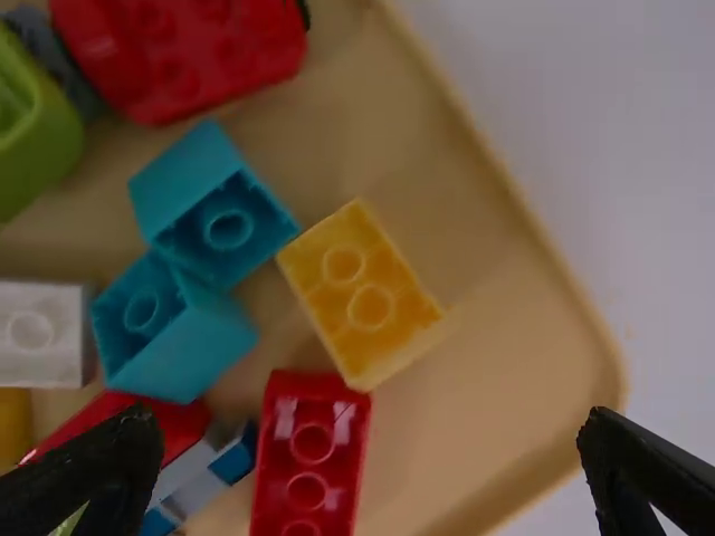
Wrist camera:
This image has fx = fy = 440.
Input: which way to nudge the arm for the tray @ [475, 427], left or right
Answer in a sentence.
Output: The tray @ [475, 427] lies to the gripper's right.
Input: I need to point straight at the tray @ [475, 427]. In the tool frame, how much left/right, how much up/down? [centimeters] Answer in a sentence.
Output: To line the gripper up with the tray @ [475, 427] in its own frame, it should move 3.9 cm to the right and 4.7 cm down.
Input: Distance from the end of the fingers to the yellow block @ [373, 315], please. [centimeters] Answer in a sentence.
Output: The yellow block @ [373, 315] lies roughly 3.6 cm from the fingertips.
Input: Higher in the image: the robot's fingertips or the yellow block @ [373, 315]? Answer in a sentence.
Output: In the image, the yellow block @ [373, 315] appears higher than the robot's fingertips.
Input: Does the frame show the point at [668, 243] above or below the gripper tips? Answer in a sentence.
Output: In the frame, the point at [668, 243] is above the gripper tips.
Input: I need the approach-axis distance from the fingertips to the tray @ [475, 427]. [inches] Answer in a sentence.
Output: The forward offset of the tray @ [475, 427] from the gripper's fingertips along the gripper's pointing direction is 1.8 in.
